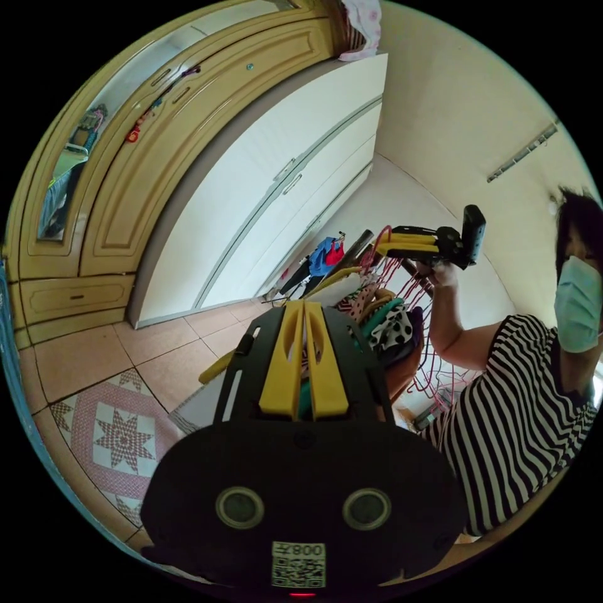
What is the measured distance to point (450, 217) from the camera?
6.808 ft

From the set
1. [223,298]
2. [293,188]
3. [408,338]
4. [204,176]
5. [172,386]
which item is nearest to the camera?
[408,338]

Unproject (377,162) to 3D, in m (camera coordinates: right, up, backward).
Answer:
(1.194, 2.393, -2.235)

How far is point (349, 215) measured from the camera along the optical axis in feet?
8.024

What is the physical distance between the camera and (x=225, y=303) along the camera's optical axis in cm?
190.9

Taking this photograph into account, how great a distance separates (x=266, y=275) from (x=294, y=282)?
17.84 inches

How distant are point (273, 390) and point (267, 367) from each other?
0.012 meters

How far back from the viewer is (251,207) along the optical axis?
1.056 meters

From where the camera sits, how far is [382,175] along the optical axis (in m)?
2.248

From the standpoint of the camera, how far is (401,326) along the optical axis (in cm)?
30.7

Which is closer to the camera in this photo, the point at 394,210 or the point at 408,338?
the point at 408,338

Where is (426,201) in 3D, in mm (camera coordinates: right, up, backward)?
(1934, 1668, -2147)

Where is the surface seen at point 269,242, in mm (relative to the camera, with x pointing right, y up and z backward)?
(-368, 626, -1666)

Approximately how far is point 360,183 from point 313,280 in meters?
1.683

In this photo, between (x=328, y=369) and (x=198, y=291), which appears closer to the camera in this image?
(x=328, y=369)

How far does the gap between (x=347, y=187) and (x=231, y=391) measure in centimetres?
259.3

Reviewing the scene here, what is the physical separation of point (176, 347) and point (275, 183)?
4.516 ft

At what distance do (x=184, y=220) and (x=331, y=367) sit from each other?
1001 mm

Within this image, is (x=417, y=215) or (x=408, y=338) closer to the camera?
(x=408, y=338)

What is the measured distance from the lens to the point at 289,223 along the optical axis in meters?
1.658

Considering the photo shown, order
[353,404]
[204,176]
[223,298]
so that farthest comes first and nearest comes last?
[223,298] > [204,176] > [353,404]

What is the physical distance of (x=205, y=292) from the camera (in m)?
1.374

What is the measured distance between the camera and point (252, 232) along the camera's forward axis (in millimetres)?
1301
